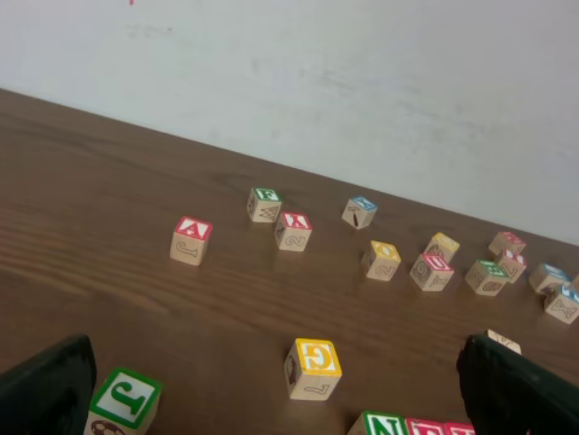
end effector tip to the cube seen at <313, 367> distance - 192 mm.
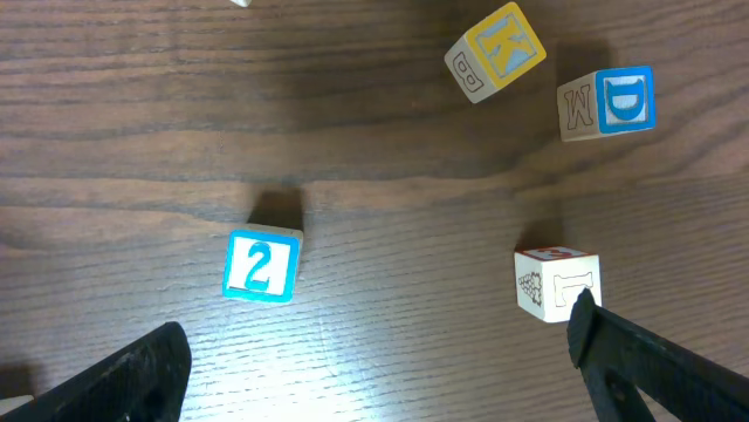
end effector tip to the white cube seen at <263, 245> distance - 83 mm.
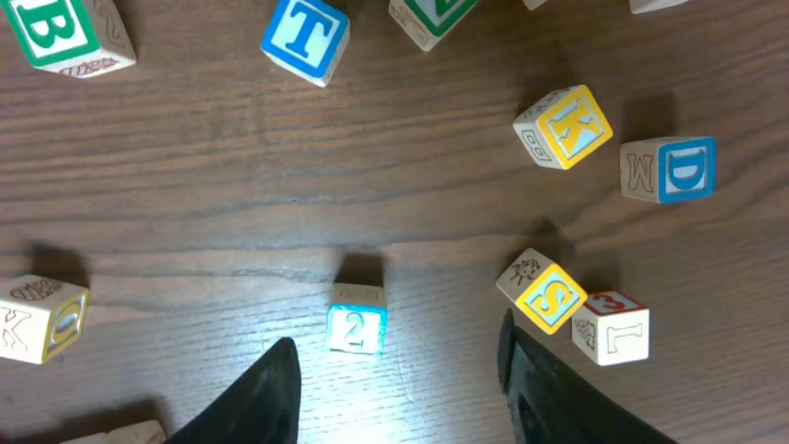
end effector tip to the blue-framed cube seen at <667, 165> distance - 184 mm.
